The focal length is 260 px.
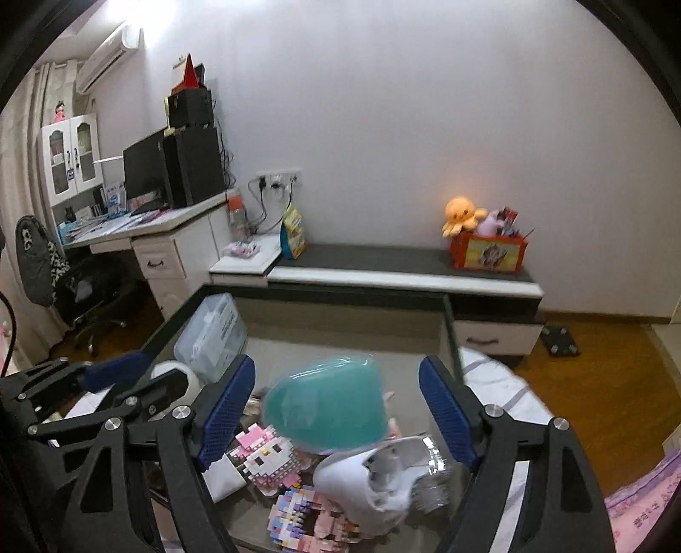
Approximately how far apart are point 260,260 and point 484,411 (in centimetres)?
110.3

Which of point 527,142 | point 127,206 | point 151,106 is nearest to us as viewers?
point 527,142

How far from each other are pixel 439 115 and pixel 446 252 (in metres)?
0.630

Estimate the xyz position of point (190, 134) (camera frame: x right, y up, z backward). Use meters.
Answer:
(-0.630, 0.681, -0.858)

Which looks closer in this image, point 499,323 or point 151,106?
point 499,323

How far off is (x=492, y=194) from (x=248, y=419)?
4.080 ft

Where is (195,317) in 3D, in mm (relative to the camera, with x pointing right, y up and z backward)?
(-131, -24, -222)

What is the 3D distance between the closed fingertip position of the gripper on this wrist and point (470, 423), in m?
0.076

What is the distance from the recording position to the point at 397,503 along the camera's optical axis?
0.099 meters

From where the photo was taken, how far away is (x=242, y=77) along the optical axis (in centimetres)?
89.8

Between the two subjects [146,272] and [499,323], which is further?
[146,272]

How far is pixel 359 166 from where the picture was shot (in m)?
1.068

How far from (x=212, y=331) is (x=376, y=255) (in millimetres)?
1011

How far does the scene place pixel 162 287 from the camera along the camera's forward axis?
0.991 metres

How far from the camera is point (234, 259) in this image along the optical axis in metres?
1.124

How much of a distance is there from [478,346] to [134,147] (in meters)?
2.093

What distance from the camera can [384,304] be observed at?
25.3cm

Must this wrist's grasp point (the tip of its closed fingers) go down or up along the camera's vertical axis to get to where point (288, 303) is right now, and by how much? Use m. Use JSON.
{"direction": "up", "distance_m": 0.025}

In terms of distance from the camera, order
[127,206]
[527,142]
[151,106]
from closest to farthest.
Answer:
1. [527,142]
2. [151,106]
3. [127,206]

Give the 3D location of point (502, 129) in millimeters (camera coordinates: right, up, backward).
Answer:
(731, 712, -809)

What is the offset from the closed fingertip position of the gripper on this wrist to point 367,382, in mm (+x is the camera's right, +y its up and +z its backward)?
(11, 1, 31)

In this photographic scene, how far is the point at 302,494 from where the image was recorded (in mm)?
122

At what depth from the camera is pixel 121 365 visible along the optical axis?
14.0cm

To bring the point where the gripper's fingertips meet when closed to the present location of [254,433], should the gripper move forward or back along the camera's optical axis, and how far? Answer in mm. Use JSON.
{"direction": "forward", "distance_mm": 31}

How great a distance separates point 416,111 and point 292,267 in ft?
2.848

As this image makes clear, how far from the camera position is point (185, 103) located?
77.7 centimetres

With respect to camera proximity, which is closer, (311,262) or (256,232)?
(311,262)
